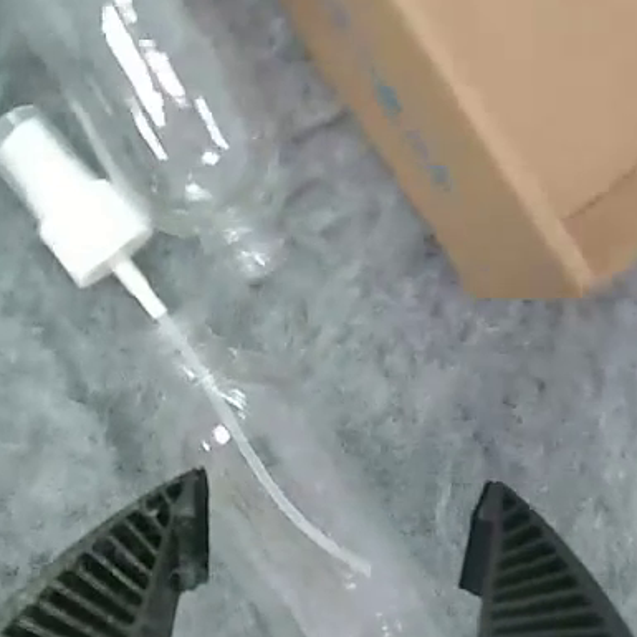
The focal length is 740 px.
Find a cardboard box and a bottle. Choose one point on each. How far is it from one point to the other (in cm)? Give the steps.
Cardboard box: at (553, 119), depth ≈ 23.5 cm
Bottle: at (177, 138), depth ≈ 20.9 cm
Offset in the image plane ≈ 11.5 cm
Depth offset = 23.5 − 20.9 = 2.6 cm
Distance = √(offset in the image plane² + depth offset²) = √(11.5² + 2.6²) = 11.8 cm
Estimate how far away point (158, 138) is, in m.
0.208
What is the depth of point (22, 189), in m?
0.190
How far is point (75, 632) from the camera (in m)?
0.095
